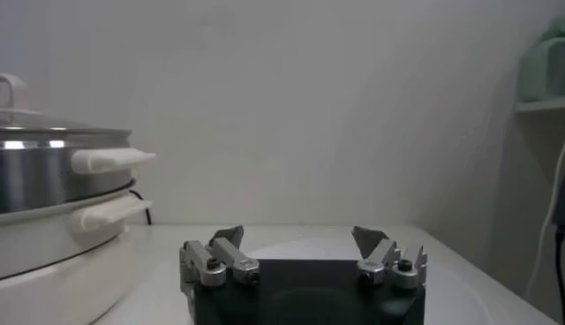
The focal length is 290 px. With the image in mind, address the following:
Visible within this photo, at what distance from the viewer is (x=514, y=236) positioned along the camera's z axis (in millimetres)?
710

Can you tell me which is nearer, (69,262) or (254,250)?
(69,262)

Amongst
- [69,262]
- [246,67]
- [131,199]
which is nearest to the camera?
[69,262]

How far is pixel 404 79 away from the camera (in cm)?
65.8

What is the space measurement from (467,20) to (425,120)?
239 millimetres

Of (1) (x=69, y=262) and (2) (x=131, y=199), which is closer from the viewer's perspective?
(1) (x=69, y=262)

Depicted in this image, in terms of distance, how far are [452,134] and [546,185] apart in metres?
0.272

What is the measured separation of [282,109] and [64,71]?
19.96 inches

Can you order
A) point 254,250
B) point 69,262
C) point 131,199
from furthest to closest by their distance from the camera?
point 254,250 > point 131,199 > point 69,262

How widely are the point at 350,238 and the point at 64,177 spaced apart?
50.4cm

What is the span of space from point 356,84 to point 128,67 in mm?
521

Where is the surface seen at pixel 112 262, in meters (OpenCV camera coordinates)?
(-0.211, 0.120, 0.349)

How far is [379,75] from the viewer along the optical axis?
656 millimetres

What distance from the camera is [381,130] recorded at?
2.203 ft

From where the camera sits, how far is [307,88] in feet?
2.156

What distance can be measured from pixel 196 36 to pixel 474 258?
0.854 m

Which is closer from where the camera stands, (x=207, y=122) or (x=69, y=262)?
(x=69, y=262)

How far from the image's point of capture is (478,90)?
0.668 meters

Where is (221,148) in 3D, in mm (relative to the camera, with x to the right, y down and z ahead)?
(-150, -35, 671)

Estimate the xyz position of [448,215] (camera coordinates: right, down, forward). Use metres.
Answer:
(0.395, 0.125, 0.700)

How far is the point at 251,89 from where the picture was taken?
2.155ft

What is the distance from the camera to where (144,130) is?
0.668 metres

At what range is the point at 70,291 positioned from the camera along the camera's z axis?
295 millimetres
